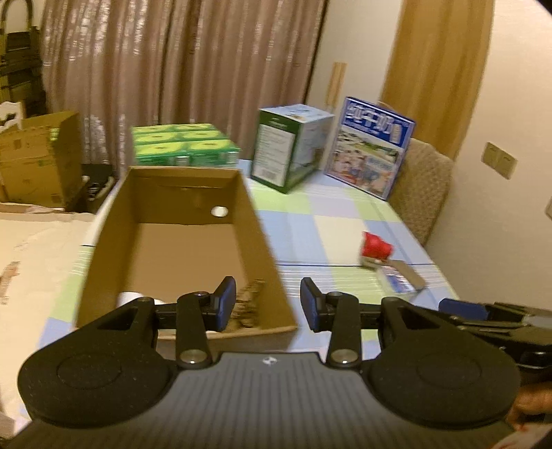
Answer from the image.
The camera's distance to the surface at column 208, row 2 comes out to 1.044m.
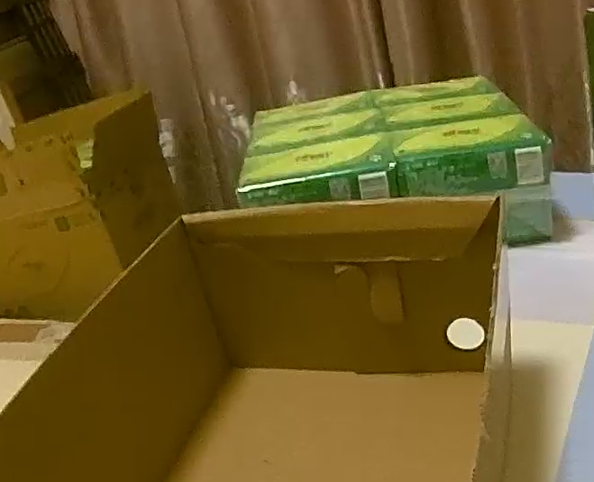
The camera's distance to the surface at column 556, row 112 comes out to 1.478m.
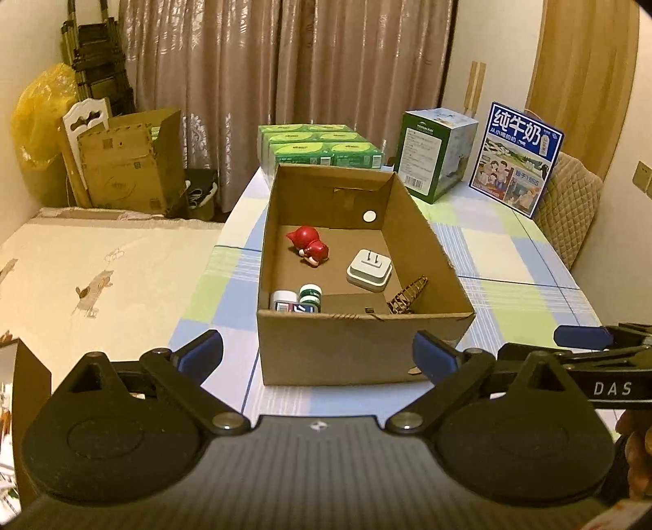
The camera's distance to the surface at column 95, row 193 comes out to 1.044m.
